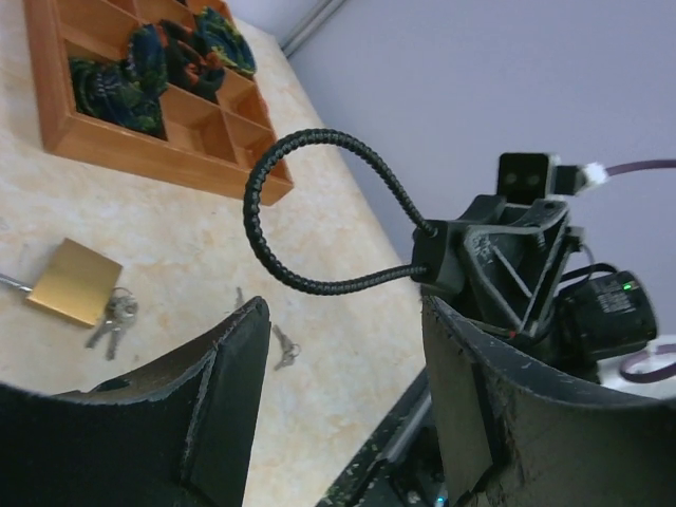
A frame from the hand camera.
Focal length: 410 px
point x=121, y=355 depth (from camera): 30.4 centimetres
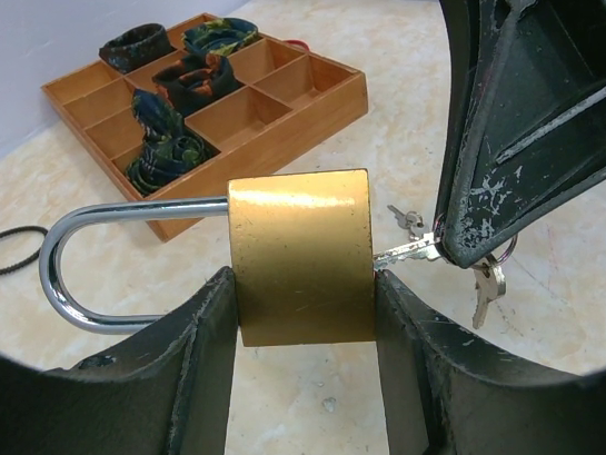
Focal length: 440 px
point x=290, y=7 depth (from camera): 73.8 centimetres
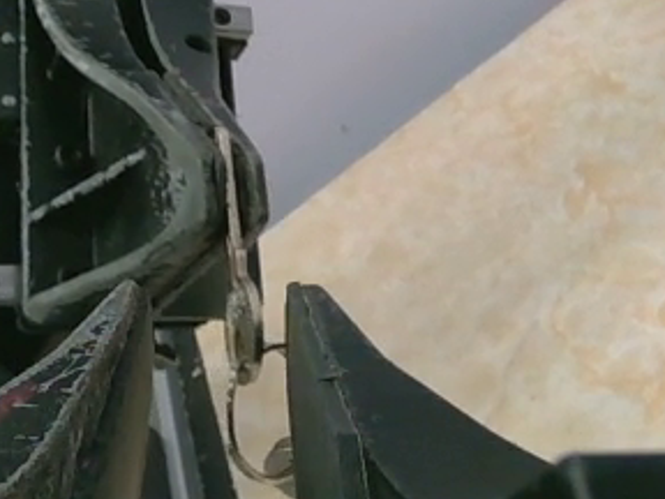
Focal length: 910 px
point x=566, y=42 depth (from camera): 65.0 centimetres
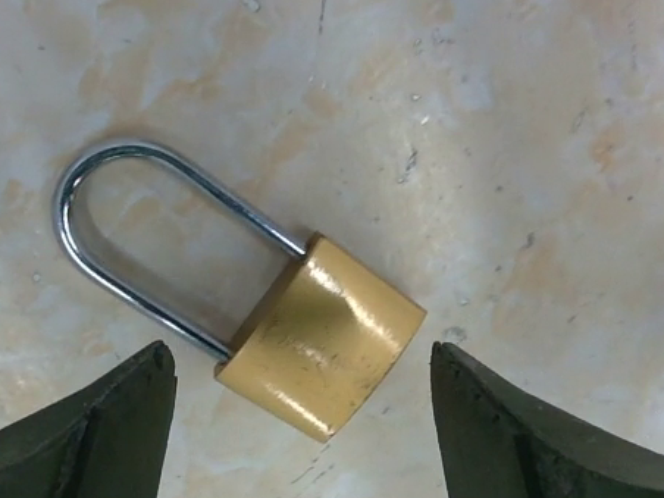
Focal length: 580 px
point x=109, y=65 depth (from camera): 16.1 centimetres
